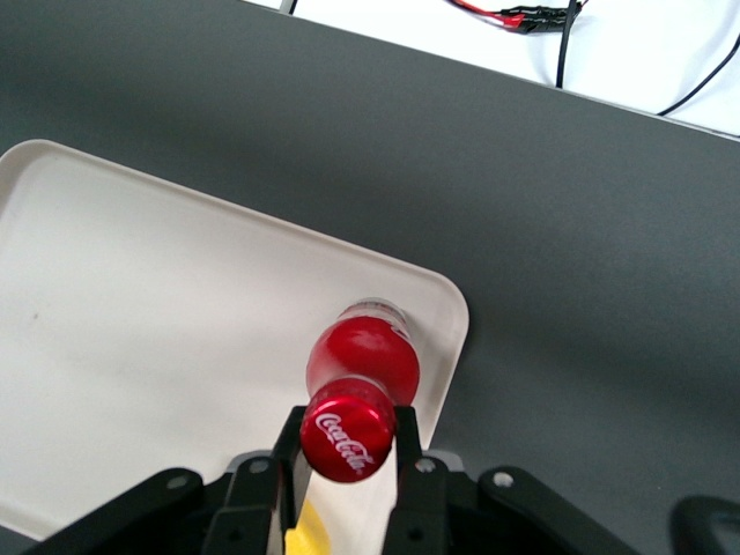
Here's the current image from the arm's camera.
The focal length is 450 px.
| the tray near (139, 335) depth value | 330 millimeters. |
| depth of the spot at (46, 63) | 358 millimeters. |
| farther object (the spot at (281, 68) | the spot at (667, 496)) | The spot at (281, 68). |
